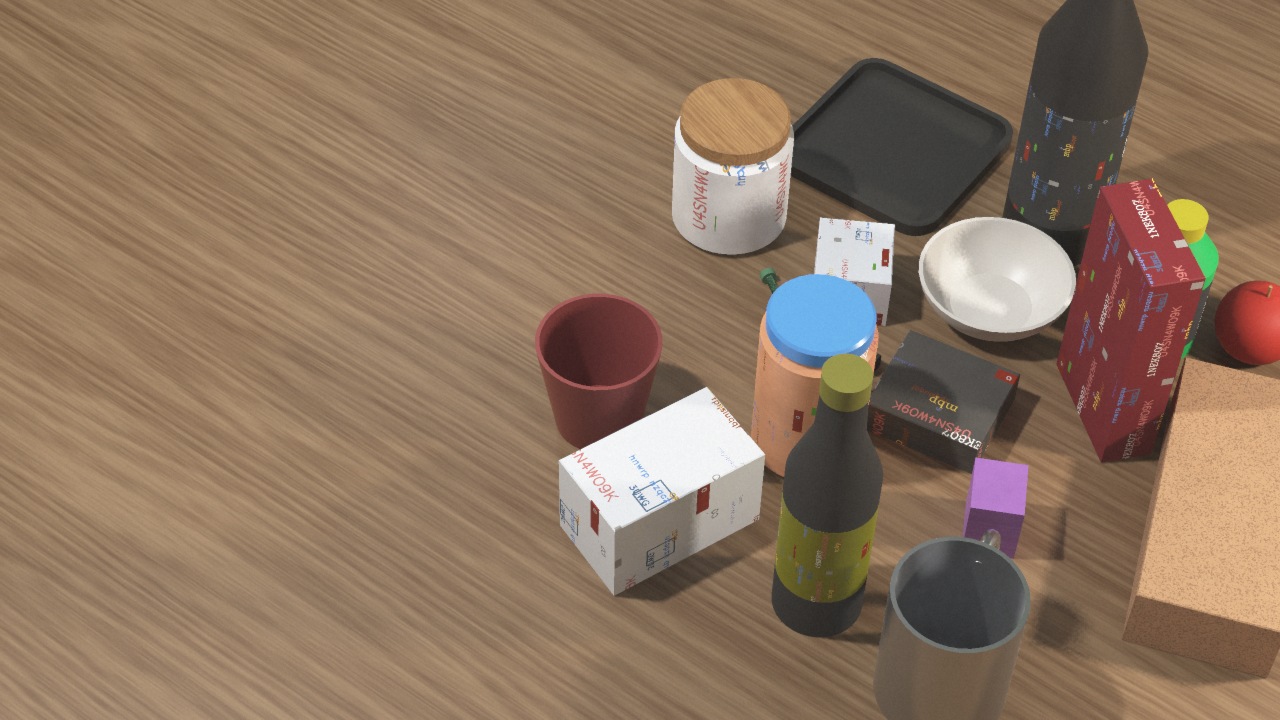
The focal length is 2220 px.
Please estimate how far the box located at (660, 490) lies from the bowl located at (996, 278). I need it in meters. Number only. 0.36
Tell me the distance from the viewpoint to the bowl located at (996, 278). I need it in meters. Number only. 1.64
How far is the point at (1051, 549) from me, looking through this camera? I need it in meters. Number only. 1.49
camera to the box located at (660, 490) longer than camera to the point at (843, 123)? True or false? false
